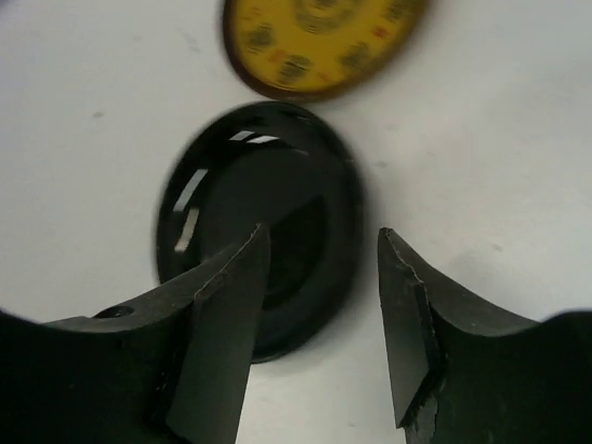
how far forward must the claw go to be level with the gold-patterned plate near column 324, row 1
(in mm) 178 mm
